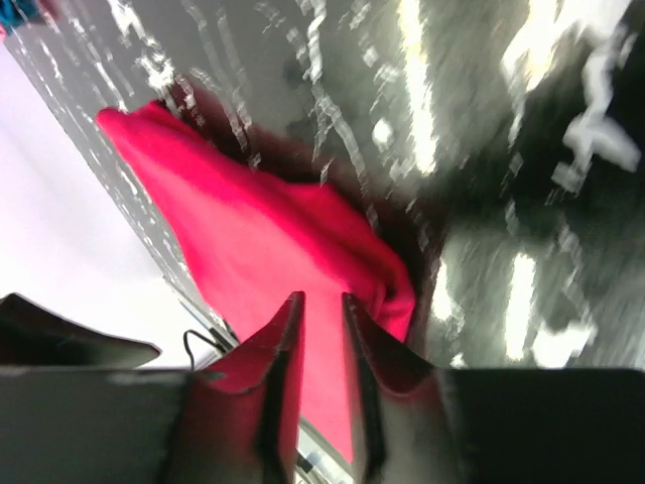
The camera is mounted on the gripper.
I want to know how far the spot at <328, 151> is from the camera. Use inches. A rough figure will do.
It's about 6in away.

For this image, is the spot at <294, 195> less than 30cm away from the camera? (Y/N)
Y.

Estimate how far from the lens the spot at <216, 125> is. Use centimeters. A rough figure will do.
The camera is 20cm from the spot at <216, 125>.

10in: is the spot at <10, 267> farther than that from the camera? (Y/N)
Y.

